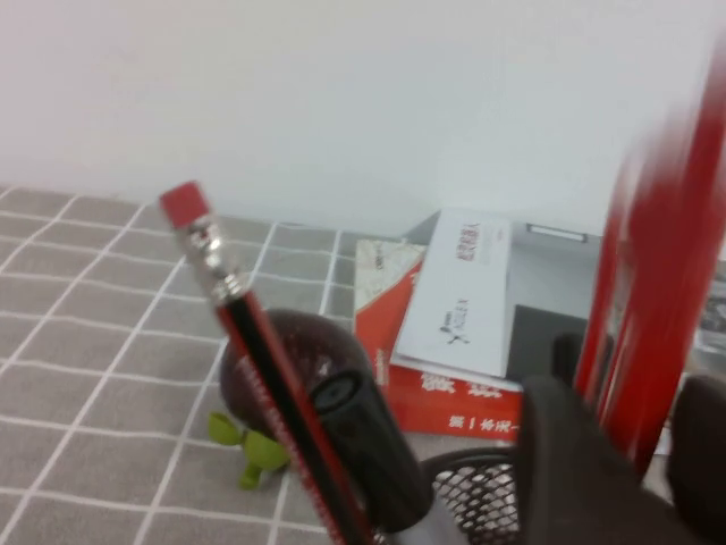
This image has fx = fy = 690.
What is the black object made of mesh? A pen holder
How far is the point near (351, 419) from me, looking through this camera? Roughly 5.2 inches.
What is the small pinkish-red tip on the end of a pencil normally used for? Rubbing out pencil marks
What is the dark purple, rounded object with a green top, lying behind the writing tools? It looks like a toy or model eggplant.
